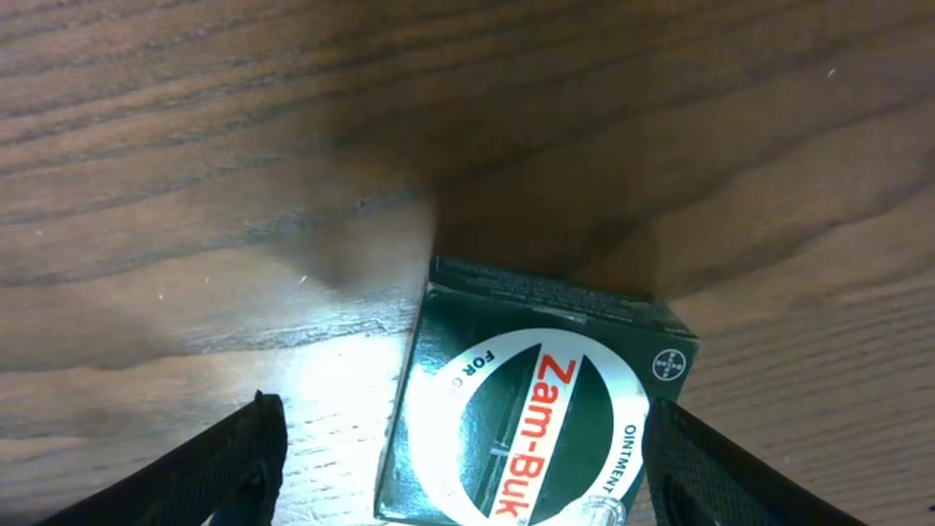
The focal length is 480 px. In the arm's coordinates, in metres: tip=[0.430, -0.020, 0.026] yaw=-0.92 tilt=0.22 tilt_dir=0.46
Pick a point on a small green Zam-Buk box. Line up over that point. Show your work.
Small green Zam-Buk box: pixel (532, 424)
Going straight down, the gripper lands at: (460, 405)
Offset right in the picture ≈ 0.016 m
Offset up in the picture ≈ -0.005 m
Picture right, in the arm's axes = (cos(yaw), sin(yaw)) = (cos(-0.92), sin(-0.92)) = (0.606, -0.796)
Picture up, in the arm's axes = (-sin(yaw), cos(yaw)) = (0.796, 0.606)
Move = offset right · picture right + offset up · picture up = 0.016 · (0.606, -0.796) + (-0.005) · (0.796, 0.606) = (0.006, -0.016) m
Target = tip + move = (0.430, -0.020) + (0.006, -0.016) = (0.436, -0.036) m
Distance to move = √(0.006² + (-0.016)²) = 0.017 m
Lined up to begin with (within 0.02 m)? 0.017 < 0.02, so yes
